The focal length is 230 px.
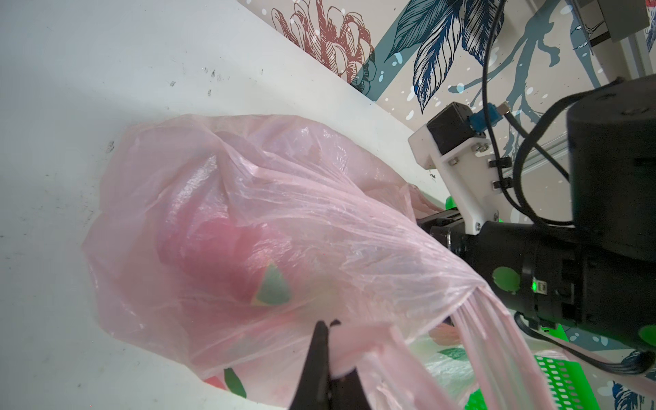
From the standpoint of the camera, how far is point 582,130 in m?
0.105

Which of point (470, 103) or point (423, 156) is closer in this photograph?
point (423, 156)

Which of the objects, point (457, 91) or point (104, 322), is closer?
point (104, 322)

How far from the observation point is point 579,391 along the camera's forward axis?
350 millimetres

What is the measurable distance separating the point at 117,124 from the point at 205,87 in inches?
4.57

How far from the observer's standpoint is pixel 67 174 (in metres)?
0.182

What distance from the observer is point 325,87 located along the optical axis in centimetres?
48.7

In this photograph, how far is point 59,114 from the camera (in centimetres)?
19.7

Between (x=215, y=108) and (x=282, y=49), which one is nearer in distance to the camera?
(x=215, y=108)

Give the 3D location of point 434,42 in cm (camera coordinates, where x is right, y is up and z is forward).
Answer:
(24.4, 33.2, 52.0)

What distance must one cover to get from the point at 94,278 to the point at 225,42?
0.348 m

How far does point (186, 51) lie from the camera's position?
0.310m

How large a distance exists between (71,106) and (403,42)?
56.7 centimetres

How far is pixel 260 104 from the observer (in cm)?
34.9

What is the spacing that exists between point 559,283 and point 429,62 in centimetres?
55.9

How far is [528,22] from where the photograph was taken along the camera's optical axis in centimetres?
49.1

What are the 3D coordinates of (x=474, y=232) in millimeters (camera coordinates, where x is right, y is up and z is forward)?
(113, -23, 177)

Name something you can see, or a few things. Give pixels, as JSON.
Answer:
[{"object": "magenta dragon fruit", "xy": [220, 248]}]
